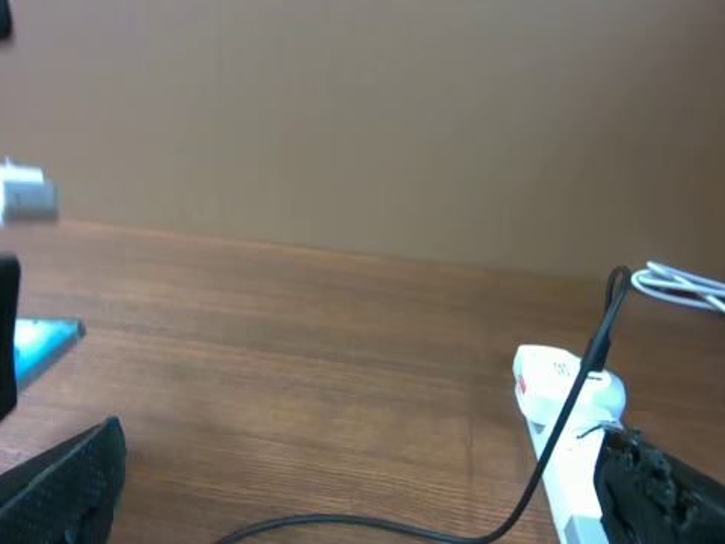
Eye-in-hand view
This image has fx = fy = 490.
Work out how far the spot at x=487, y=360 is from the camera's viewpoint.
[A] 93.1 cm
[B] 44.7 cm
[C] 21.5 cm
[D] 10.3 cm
[B]
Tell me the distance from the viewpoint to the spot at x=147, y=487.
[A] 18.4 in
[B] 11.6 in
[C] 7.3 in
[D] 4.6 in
[B]
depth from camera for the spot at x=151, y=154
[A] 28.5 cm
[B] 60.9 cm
[B]
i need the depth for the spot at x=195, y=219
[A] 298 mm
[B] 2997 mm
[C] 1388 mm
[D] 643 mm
[D]
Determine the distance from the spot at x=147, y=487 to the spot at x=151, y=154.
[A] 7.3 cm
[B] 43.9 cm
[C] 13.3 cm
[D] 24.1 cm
[B]
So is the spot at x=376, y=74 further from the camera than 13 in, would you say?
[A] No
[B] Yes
[B]
